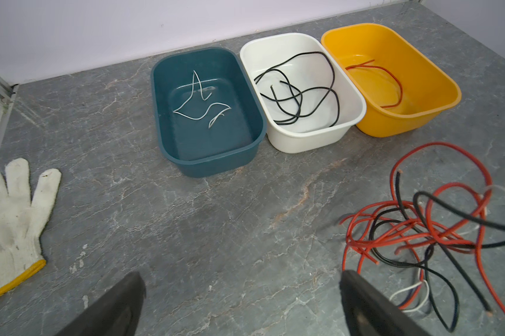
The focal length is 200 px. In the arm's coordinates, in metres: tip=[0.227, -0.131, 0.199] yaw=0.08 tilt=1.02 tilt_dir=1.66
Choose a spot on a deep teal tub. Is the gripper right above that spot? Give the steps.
Deep teal tub: pixel (165, 143)
Spot straight below the gripper: (236, 296)
Offset right in the picture ≈ -0.108 m
Offset up in the picture ≈ 0.185 m
Picture right, in the arm's axes = (cos(yaw), sin(yaw)) = (cos(0.08), sin(0.08)) = (0.997, 0.080)
Picture up, in the arm's axes = (-sin(yaw), cos(yaw)) = (-0.080, 0.997)
Move = offset right × picture right + offset up × picture up = -0.108 × (0.997, 0.080) + 0.185 × (-0.080, 0.997) = (-0.122, 0.176) m
New position = tip + move = (0.227, -0.131) + (-0.122, 0.176) = (0.105, 0.045) m
Length of the move = √((-0.122)² + 0.176²) = 0.214 m
Lined up (within 0.02 m)? 0.214 ≥ 0.02, so no
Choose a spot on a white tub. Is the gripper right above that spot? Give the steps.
White tub: pixel (303, 141)
Spot straight below the gripper: (236, 296)
Offset right in the picture ≈ 0.104 m
Offset up in the picture ≈ 0.192 m
Picture right, in the arm's axes = (cos(yaw), sin(yaw)) = (cos(0.08), sin(0.08)) = (0.997, 0.080)
Picture up, in the arm's axes = (-sin(yaw), cos(yaw)) = (-0.080, 0.997)
Move = offset right × picture right + offset up × picture up = 0.104 × (0.997, 0.080) + 0.192 × (-0.080, 0.997) = (0.088, 0.200) m
New position = tip + move = (0.227, -0.131) + (0.088, 0.200) = (0.315, 0.069) m
Length of the move = √(0.088² + 0.200²) = 0.219 m
Lined up (within 0.02 m)? 0.219 ≥ 0.02, so no
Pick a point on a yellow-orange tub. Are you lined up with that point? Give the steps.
Yellow-orange tub: pixel (395, 126)
Spot straight below the gripper: (236, 296)
Offset right in the picture ≈ 0.262 m
Offset up in the picture ≈ 0.224 m
Picture right, in the arm's axes = (cos(yaw), sin(yaw)) = (cos(0.08), sin(0.08)) = (0.997, 0.080)
Picture up, in the arm's axes = (-sin(yaw), cos(yaw)) = (-0.080, 0.997)
Move = offset right × picture right + offset up × picture up = 0.262 × (0.997, 0.080) + 0.224 × (-0.080, 0.997) = (0.243, 0.244) m
New position = tip + move = (0.227, -0.131) + (0.243, 0.244) = (0.470, 0.113) m
Length of the move = √(0.243² + 0.244²) = 0.344 m
Lined up (within 0.02 m)? 0.344 ≥ 0.02, so no
